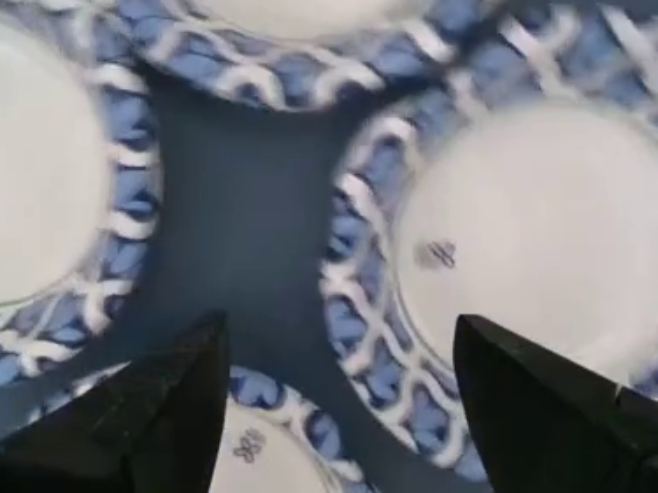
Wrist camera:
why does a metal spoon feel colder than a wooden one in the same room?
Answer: metal conducts heat away from your hand faster than wood does.
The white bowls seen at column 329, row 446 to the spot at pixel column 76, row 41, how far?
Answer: Looks like 17.2cm.
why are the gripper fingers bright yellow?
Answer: they're not yellow, they're black
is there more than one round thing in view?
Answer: yes, there are several
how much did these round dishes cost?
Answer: can't tell from the photo
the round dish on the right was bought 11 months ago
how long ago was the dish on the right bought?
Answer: it was bought 11 months ago.
